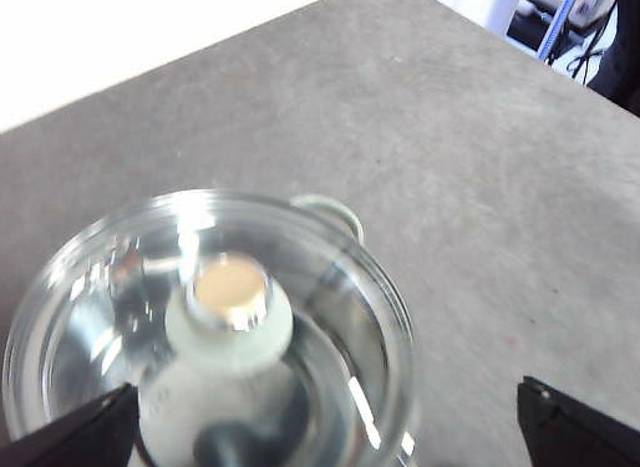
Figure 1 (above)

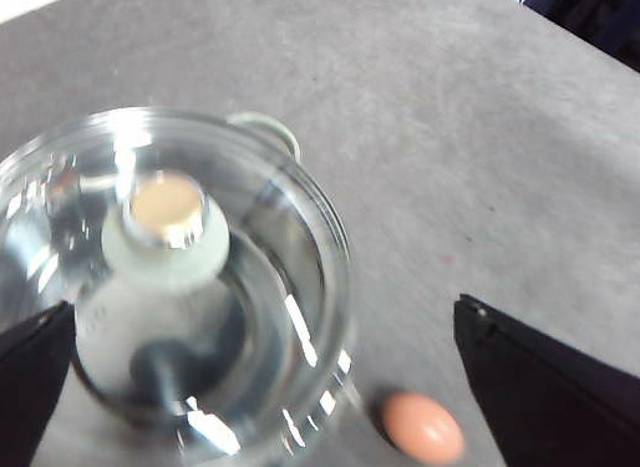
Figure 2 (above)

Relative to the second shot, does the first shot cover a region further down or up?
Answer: Up.
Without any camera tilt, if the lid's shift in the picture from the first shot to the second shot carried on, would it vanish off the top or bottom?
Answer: Top.
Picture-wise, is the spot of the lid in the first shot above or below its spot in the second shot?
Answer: Below.
